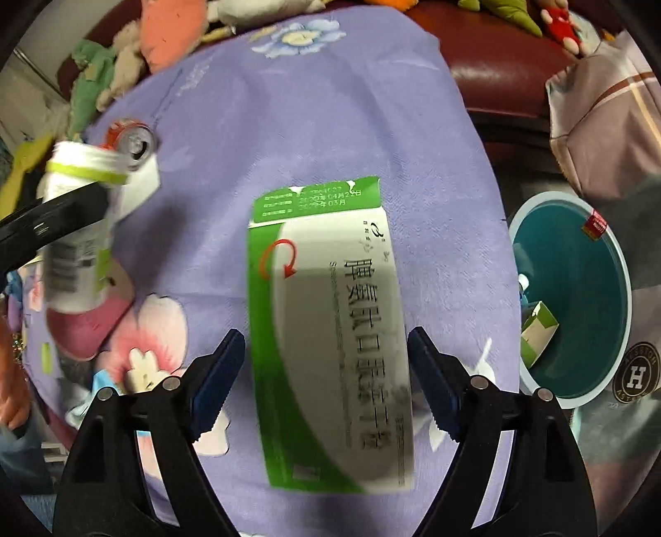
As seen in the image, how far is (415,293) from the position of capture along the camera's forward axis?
0.451 ft

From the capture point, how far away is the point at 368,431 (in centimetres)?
9.0

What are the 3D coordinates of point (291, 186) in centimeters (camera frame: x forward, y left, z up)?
(17.3, 2.5, 5.7)

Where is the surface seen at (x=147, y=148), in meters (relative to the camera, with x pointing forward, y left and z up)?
(0.220, 0.212, 0.139)

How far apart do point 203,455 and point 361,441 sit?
0.415 feet

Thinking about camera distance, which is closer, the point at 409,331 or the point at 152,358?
the point at 409,331

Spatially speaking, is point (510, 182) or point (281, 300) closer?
point (281, 300)

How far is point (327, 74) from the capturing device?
0.679 ft

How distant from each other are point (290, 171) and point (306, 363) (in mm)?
135

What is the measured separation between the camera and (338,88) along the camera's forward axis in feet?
0.64

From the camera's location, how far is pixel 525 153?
454mm

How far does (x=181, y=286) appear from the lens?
0.551 feet

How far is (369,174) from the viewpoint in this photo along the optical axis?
163 mm

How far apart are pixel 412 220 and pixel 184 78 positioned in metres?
0.44

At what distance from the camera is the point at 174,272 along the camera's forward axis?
17.3cm

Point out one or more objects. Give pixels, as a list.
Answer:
- pink roll [87,326]
- teal bin [620,289]

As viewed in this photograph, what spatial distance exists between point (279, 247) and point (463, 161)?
0.472ft

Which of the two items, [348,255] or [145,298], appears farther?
[145,298]
